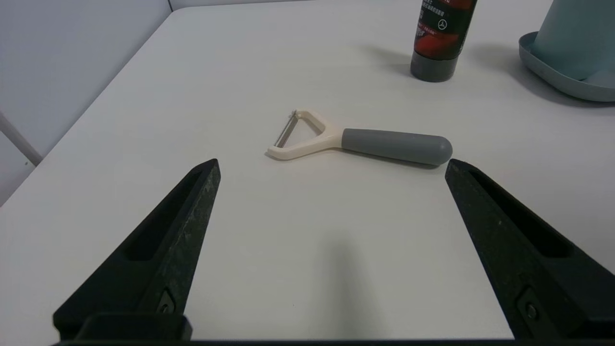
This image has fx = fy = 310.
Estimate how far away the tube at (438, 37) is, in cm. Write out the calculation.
Physical size: about 4.8 cm
Opposite edges: (415, 33), (464, 43)
Size in the image = sqrt((464 - 415)^2 + (43 - 33)^2) = 50 px
Distance from the camera = focal length * physical size / size in the image = 310 * 4.8 / 50 = 29.8 cm
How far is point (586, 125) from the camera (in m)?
0.269
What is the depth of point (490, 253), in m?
0.094
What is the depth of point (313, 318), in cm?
16.7
